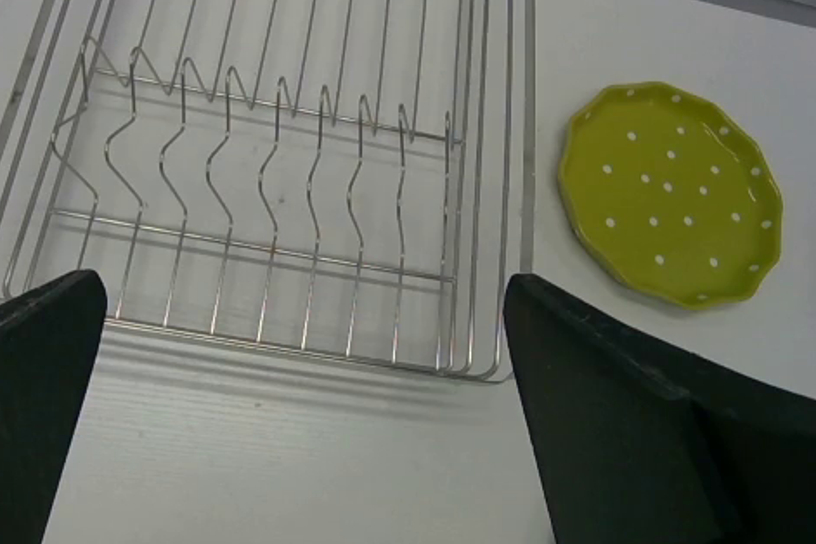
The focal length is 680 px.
Prompt: If one arm comes in from the left edge of the photo and another from the right, which arm is farther from the rack @ (264, 151), right or left?
Response: right

Prompt: If a hand at the photo's centre retreats from the plate @ (669, 191), does it go right or left?
Response: left

